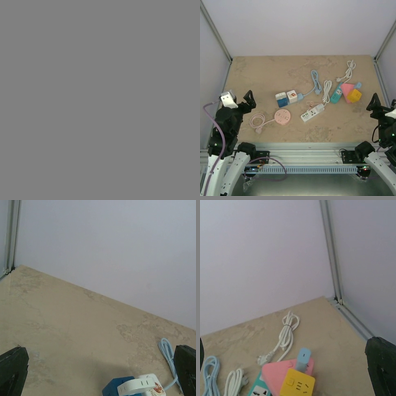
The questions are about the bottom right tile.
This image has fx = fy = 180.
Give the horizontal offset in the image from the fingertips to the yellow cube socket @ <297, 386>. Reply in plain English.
The lateral move that lines the hand up with the yellow cube socket @ <297, 386> is 1.1 in right.
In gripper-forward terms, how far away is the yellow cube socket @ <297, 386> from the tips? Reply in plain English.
Projected onto the approach axis, the distance from the fingertips to the yellow cube socket @ <297, 386> comes to 6.4 in.
